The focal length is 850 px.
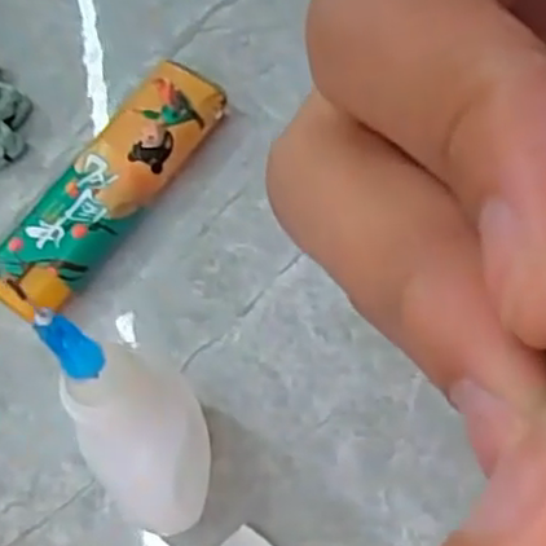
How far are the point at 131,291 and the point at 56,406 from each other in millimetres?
34

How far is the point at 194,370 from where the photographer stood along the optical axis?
0.205 m

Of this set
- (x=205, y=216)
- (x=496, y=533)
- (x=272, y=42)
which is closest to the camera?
(x=496, y=533)

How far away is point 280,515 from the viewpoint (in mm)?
186

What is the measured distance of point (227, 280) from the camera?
213mm

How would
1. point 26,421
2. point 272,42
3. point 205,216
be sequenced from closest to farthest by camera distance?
point 26,421
point 205,216
point 272,42

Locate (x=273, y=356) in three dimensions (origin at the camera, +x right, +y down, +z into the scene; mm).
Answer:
(0, 20, 203)

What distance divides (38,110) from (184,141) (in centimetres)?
4.7

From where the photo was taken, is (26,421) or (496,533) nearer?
(496,533)

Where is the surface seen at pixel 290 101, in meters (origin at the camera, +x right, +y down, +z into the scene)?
(0.005, -0.046, 0.236)

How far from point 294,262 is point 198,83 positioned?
55 mm

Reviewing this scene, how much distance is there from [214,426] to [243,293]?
3.4cm

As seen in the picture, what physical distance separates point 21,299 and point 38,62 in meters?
0.079

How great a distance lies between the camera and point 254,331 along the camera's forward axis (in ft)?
0.679

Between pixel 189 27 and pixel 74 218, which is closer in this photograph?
pixel 74 218

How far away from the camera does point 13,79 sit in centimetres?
24.5

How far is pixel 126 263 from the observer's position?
21.8 cm

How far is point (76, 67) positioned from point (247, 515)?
137 mm

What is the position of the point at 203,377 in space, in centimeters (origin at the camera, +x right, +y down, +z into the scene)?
(-1.7, 2.5, 20.4)

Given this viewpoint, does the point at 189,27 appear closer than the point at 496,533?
No

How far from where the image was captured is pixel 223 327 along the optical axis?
0.208m

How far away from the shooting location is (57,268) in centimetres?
20.7

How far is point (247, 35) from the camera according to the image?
0.246 metres
